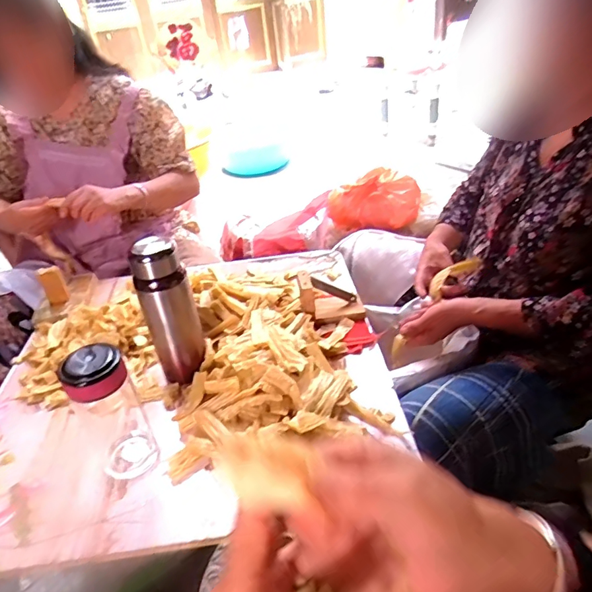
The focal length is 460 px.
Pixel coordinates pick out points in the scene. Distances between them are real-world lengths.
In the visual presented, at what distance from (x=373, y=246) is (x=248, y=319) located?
0.411m

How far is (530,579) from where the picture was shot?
0.814 feet

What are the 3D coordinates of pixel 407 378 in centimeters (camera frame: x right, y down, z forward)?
(17.7, 13.1, 73.5)

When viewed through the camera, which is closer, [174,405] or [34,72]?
[174,405]

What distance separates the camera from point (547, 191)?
0.706 m

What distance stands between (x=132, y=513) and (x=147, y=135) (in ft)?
2.681

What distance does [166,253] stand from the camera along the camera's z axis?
1.990 feet

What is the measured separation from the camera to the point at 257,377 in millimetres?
649

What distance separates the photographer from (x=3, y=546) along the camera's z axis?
0.520 metres

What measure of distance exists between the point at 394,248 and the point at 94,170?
0.712 metres

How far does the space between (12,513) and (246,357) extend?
1.114 ft

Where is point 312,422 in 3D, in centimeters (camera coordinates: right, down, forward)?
(2.1, 15.8, 57.6)

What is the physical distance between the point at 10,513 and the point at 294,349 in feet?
1.319

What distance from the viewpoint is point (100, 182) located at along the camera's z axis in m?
1.080

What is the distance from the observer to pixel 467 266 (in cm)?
82.4

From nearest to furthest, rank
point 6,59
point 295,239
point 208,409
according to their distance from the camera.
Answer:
point 208,409 → point 6,59 → point 295,239

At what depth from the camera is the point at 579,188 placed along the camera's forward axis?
663 mm

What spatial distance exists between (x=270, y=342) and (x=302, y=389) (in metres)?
0.088

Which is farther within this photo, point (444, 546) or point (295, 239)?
point (295, 239)

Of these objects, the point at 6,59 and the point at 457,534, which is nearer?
the point at 457,534

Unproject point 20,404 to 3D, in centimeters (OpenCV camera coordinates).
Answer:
(-41.0, 16.1, 68.8)

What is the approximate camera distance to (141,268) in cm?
60.2

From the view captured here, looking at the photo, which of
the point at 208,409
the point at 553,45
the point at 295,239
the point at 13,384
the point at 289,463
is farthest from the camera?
the point at 295,239
